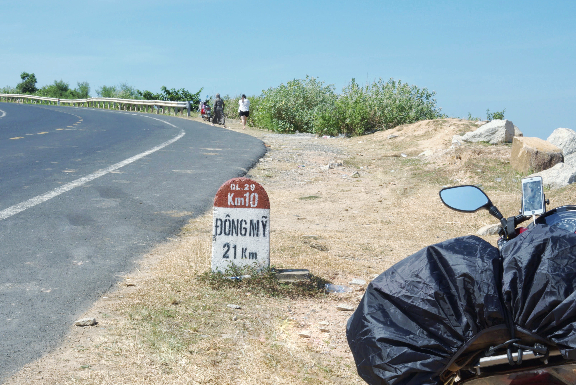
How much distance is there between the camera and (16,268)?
228 inches

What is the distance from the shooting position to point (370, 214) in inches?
402

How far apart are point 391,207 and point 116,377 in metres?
7.91

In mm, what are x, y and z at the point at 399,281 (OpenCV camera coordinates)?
(314, 249, 1723)

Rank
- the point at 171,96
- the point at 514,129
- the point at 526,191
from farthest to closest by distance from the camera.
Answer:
the point at 171,96 → the point at 514,129 → the point at 526,191

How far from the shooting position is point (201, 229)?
800cm

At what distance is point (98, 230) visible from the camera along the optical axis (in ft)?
24.6

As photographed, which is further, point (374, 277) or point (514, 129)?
point (514, 129)

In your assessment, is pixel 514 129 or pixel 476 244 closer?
pixel 476 244

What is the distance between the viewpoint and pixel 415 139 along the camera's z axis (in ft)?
70.0

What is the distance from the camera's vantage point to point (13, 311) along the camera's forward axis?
474cm

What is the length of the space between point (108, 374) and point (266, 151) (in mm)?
15283

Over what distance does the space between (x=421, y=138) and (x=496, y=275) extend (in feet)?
65.7

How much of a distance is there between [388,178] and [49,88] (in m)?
70.5

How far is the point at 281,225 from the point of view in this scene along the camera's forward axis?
29.0 feet

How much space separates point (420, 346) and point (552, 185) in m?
11.5

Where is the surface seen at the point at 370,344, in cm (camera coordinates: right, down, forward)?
(23, 42, 170)

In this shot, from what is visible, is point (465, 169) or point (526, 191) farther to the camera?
point (465, 169)

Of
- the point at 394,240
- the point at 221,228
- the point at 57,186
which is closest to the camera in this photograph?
the point at 221,228

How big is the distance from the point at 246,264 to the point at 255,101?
31.8m

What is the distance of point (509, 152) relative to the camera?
51.4ft

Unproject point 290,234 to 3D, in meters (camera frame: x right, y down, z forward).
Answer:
(0.04, 0.55, 8.13)

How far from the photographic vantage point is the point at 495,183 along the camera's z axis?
13.2 m
